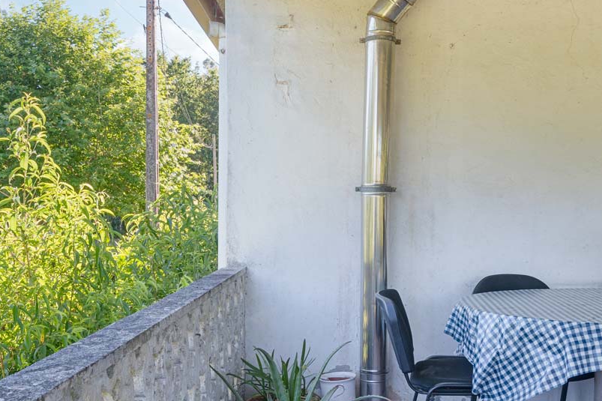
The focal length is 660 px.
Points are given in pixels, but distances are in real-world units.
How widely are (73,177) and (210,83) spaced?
21473 mm

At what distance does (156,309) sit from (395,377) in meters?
2.20

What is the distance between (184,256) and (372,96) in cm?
157

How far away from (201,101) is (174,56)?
8.26ft

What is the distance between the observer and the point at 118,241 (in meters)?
3.54

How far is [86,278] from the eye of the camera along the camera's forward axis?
112 inches

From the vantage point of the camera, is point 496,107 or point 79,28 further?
point 79,28

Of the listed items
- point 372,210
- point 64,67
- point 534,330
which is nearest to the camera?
point 534,330

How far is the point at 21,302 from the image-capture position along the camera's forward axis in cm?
262

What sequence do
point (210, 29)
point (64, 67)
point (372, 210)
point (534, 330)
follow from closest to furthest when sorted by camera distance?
point (534, 330) → point (372, 210) → point (210, 29) → point (64, 67)

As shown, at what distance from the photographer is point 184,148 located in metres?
16.7

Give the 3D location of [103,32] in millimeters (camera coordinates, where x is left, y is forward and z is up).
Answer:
(4784, 16144, 4028)

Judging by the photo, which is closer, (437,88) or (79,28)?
(437,88)

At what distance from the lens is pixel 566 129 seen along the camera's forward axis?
13.4 ft

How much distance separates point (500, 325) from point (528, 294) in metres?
0.76

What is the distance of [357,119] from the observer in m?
4.06

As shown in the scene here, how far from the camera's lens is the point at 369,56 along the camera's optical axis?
387 cm

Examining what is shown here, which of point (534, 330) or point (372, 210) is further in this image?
point (372, 210)

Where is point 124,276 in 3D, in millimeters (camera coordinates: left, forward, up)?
(928, 3428, -401)

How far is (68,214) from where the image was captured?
2.95 m

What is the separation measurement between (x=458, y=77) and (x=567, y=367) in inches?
79.5

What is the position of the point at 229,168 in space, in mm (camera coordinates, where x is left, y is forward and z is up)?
(449, 4115, 196)

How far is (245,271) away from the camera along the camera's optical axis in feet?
13.3
